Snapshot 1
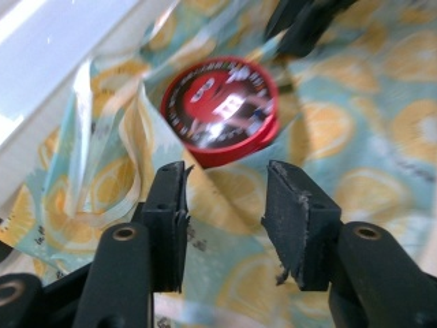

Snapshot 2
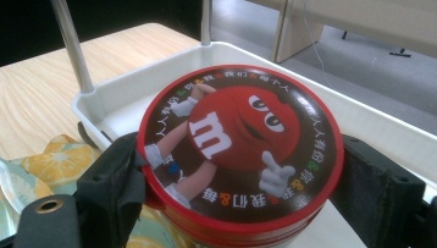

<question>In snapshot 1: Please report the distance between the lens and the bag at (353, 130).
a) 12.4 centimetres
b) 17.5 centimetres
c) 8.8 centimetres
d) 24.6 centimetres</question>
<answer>b</answer>
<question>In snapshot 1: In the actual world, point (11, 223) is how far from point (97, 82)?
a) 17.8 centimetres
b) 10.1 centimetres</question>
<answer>b</answer>
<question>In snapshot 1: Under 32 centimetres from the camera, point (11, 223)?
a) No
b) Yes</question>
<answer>b</answer>
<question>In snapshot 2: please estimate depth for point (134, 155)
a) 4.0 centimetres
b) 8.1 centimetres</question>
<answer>b</answer>
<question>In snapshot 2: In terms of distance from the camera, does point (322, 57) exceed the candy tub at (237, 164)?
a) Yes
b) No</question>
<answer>a</answer>
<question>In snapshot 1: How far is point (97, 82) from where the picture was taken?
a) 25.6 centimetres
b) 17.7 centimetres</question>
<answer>b</answer>
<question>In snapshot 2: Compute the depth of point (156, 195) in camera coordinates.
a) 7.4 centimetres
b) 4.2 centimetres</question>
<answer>a</answer>
